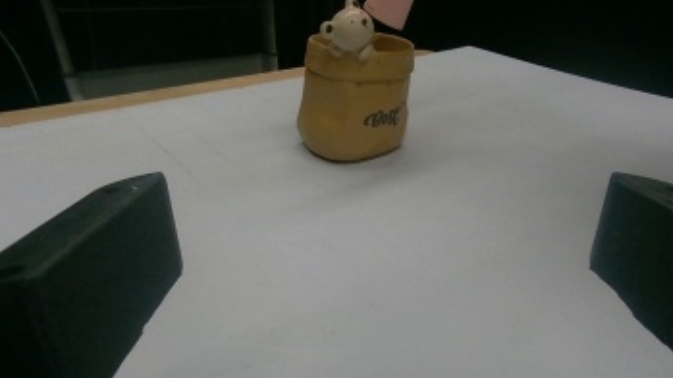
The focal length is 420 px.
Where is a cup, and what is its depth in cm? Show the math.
Position in the image: (355, 99)
Edges: (347, 161), (365, 11)
Apparent size = √((365 − 347)² + (161 − 11)²) = 151 px
Actual size ≈ 9.8 cm
Distance = focal length × actual size ÷ apparent size = 420 × 9.8 ÷ 151 = 27.3 cm
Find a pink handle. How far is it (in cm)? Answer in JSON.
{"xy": [390, 2], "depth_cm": 25.6}
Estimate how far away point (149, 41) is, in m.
1.553
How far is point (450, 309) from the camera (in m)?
0.192
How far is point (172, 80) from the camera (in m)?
1.653
